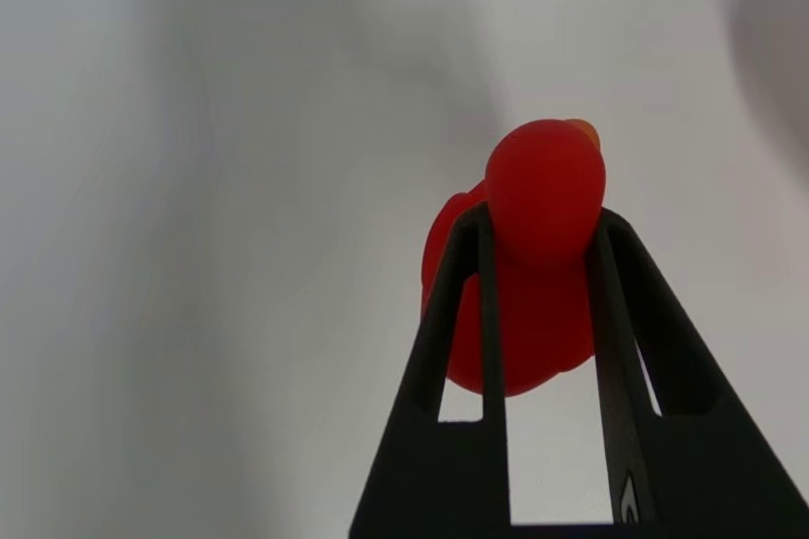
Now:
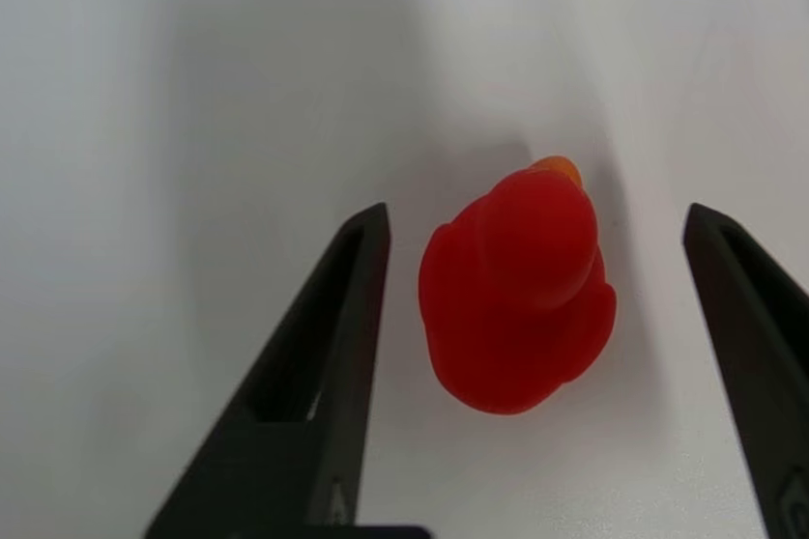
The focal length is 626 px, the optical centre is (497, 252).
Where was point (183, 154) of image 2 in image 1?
[282, 107]
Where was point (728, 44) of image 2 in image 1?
[657, 21]
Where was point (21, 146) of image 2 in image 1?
[172, 103]
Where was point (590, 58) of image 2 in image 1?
[560, 33]
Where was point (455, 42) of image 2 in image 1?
[466, 23]
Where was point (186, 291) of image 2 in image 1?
[292, 199]
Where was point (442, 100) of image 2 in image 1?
[457, 66]
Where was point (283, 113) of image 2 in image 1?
[349, 77]
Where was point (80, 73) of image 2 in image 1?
[206, 51]
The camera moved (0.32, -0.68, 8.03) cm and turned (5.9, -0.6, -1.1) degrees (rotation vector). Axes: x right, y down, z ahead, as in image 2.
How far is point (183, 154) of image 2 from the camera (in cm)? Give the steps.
In image 1: (282, 107)
Lens distortion: small
With the camera's turn undone = (282, 107) rotated by (-5.9, 0.6, 1.1) degrees = (295, 170)
Disparity in x = 295 - 183 = 112 px
Pixels from centre = 295 - 497 = -202 px
Depth = (focal length · move right - pixels from centre · move ahead) / disparity = (626 · 0.32 - (-202) · 8.03) / 112 = (200.32 - (-1622.06)) / 112 = 1822.38 / 112 = 16.3 cm
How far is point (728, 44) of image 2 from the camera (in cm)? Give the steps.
In image 1: (657, 21)
Lens distortion: small
With the camera's turn undone = (657, 21) rotated by (-5.9, 0.6, 1.1) degrees = (663, 94)
Disparity in x = 663 - 728 = -65 px
Pixels from centre = 663 - 497 = 166 px
Depth = (focal length · move right - pixels from centre · move ahead) / disparity = (626 · 0.32 - 166 · 8.03) / (-65) = (200.32 - 1332.98) / (-65) = -1132.66 / (-65) = 17.4 cm
